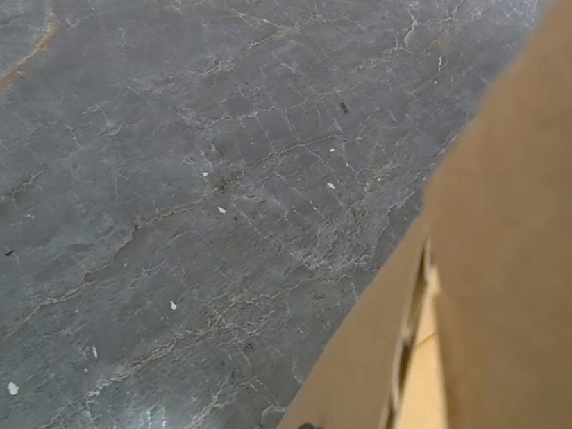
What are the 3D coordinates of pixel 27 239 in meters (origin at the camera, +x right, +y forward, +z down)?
(-0.128, 0.249, 0.010)

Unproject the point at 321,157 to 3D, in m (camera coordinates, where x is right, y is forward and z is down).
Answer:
(0.026, 0.311, -0.037)

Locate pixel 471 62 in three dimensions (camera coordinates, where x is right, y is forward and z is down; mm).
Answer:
(165, 391, -126)

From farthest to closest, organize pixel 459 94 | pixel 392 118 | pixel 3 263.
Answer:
pixel 459 94 → pixel 392 118 → pixel 3 263

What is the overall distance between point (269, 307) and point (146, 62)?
0.170 metres

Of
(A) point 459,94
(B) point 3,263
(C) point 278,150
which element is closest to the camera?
(B) point 3,263

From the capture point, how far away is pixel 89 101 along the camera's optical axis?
0.290 m

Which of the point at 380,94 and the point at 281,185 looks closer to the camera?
the point at 281,185

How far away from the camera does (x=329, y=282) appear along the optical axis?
27.4 centimetres

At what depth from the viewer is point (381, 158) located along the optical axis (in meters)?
0.322

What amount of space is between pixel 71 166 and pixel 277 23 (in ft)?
0.590

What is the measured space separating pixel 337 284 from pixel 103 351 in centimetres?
12.5

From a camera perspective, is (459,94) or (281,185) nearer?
(281,185)

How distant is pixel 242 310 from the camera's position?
25.7 cm

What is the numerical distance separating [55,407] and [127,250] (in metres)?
0.074

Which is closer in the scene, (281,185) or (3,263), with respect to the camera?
(3,263)

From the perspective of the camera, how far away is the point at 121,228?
10.30 inches

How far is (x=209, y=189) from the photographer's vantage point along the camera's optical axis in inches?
11.13

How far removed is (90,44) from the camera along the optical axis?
1.009ft

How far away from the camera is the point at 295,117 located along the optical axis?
320 mm

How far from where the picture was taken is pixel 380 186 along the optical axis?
0.312 m

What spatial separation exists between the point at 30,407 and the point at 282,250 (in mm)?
136

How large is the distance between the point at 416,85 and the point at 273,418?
0.254 metres
